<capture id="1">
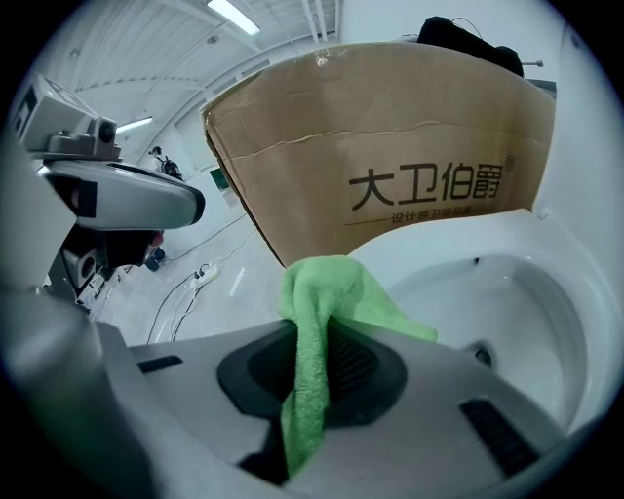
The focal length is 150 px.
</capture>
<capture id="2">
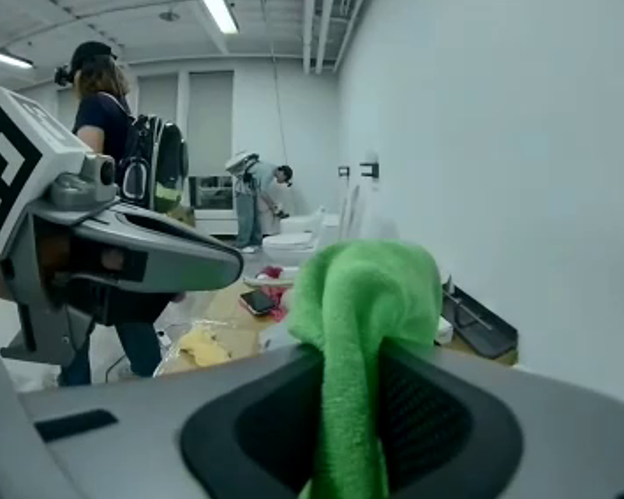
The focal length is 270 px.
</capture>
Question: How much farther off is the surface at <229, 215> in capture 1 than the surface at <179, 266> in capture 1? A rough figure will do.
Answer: approx. 17 inches

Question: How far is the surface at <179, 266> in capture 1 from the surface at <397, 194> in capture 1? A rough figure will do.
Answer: approx. 66 inches

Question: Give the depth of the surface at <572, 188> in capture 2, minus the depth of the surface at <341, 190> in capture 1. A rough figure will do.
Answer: 3 inches

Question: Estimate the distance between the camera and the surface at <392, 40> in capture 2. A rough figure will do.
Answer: approx. 47 inches

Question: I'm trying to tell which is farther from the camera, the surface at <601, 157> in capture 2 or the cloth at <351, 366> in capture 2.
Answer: the surface at <601, 157> in capture 2

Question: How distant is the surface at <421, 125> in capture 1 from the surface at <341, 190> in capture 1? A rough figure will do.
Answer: approx. 7 inches

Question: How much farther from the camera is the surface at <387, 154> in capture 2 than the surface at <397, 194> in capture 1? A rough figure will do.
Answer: 48 inches

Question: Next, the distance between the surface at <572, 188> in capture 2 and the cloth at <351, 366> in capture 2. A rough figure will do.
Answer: approx. 21 inches

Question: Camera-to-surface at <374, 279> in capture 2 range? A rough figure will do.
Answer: approx. 4 inches

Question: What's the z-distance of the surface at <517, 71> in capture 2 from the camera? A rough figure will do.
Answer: approx. 16 inches

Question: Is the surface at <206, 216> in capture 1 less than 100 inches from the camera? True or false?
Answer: true

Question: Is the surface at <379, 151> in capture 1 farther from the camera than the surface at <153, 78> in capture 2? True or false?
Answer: false

